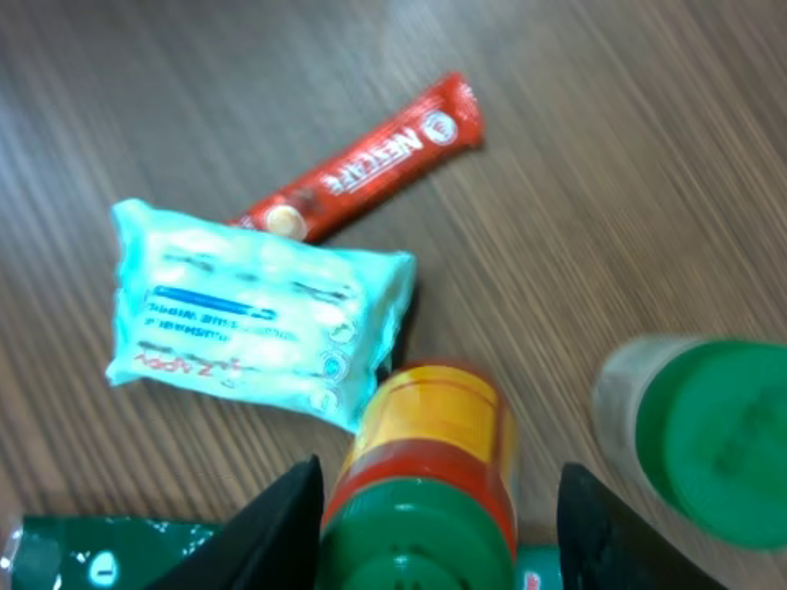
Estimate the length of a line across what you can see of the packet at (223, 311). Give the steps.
Real size ≈ 11.4 cm
Edge pixels: (118, 291), (393, 345)
Apparent size = √((393 − 118)² + (345 − 291)²) = 280 px
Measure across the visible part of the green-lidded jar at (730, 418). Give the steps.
Real size ≈ 6.2 cm
Edge pixels: (724, 538), (735, 342)
Apparent size = √((735 − 724)² + (538 − 342)²) = 196 px
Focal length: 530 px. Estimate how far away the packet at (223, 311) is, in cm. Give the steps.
Depth = focal length × real size ÷ apparent size = 530 × 11.4 ÷ 280 = 21.6 cm
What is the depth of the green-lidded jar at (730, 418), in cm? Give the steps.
Depth = focal length × real size ÷ apparent size = 530 × 6.2 ÷ 196 = 16.8 cm
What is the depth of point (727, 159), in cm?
26.0
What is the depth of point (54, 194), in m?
0.25
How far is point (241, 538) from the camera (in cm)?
6.5
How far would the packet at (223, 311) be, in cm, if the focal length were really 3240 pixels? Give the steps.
Depth = focal length × real size ÷ apparent size = 3240 × 11.4 ÷ 280 = 131.9 cm
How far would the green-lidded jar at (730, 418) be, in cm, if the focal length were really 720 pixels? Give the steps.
Depth = focal length × real size ÷ apparent size = 720 × 6.2 ÷ 196 = 22.8 cm
